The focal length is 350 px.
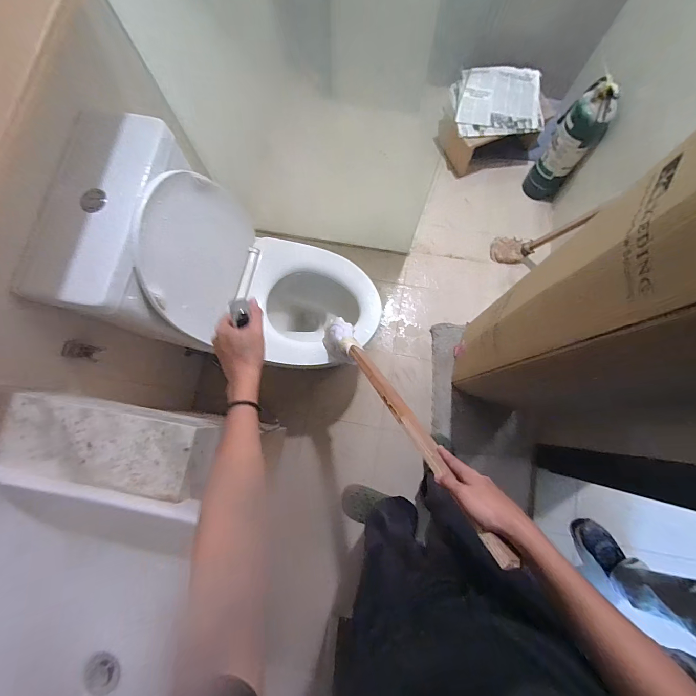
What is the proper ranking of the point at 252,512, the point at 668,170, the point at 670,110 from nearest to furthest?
the point at 252,512, the point at 668,170, the point at 670,110

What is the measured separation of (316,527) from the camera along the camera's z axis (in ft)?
4.19

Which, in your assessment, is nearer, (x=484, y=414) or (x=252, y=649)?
(x=252, y=649)

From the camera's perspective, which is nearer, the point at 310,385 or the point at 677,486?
the point at 677,486

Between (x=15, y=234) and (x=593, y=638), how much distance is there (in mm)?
995

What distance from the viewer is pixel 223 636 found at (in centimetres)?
30.0

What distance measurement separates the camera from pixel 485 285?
145.7cm

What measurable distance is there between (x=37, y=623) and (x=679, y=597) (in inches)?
55.63

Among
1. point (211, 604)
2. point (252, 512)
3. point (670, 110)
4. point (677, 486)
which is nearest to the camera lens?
point (211, 604)

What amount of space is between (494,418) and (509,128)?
119.3 cm

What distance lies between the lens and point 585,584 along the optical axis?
0.37 metres

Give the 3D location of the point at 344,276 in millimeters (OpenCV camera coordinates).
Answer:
(-11, -213, 1026)

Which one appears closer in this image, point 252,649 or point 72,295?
point 252,649

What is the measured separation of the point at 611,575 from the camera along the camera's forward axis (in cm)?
117.3

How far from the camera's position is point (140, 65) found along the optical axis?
82.3 centimetres

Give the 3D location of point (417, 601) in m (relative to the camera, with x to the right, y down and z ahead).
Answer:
(0.095, 0.347, 0.475)

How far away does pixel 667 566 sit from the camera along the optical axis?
1.65 meters

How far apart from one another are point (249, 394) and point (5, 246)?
520 mm

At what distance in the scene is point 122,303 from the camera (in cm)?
65.1

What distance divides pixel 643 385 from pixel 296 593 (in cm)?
121.7

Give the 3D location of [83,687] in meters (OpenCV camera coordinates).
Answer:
(-0.405, 0.519, 0.529)

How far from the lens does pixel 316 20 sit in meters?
1.52

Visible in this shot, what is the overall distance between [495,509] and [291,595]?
107.3cm
